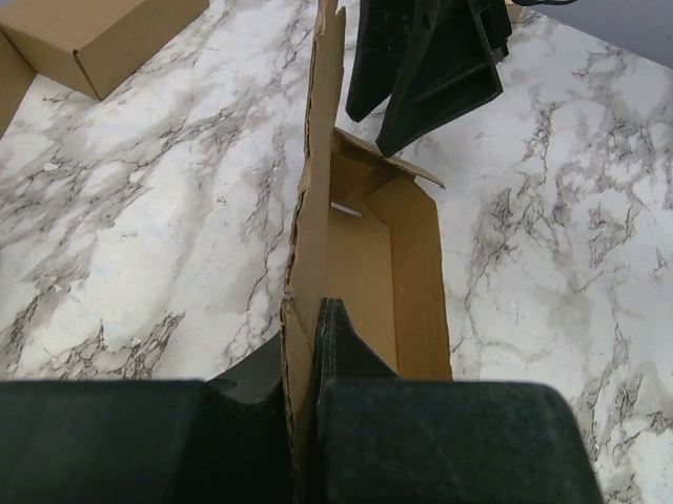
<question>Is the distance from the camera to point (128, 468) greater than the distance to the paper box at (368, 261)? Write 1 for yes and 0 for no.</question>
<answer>0</answer>
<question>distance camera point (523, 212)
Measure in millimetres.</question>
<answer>Its depth is about 376 millimetres.</answer>
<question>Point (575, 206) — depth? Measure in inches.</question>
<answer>It's about 15.2 inches away.</answer>
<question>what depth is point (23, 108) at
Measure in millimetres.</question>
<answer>That's 377 millimetres.</answer>
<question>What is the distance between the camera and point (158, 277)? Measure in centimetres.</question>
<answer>I'd say 31.5 centimetres.</answer>
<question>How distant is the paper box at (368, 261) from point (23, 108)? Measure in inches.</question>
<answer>Straight line: 13.8 inches.</answer>
